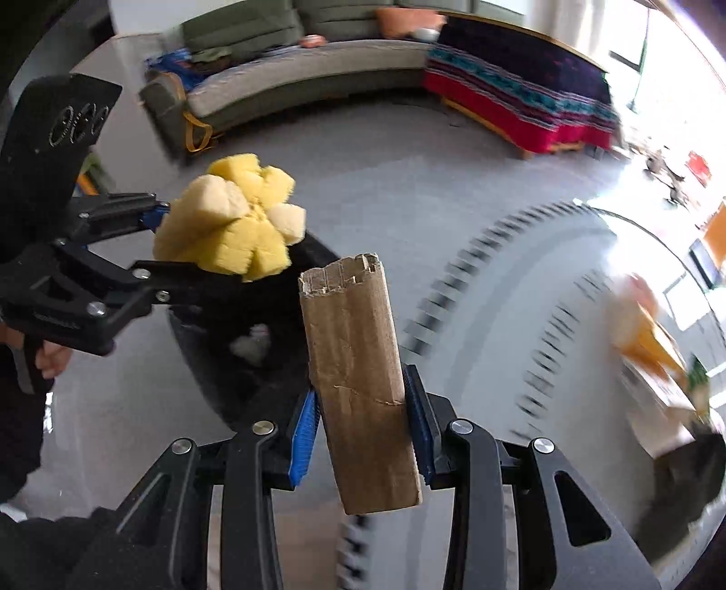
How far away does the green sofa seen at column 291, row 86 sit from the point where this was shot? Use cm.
108.4 centimetres
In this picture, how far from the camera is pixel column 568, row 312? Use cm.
23.5 centimetres
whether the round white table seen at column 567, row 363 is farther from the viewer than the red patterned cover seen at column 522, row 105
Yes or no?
no
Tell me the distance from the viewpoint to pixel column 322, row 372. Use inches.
4.0 inches
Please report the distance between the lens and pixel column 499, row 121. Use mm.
1034 millimetres
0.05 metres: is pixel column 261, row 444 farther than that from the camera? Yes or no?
yes
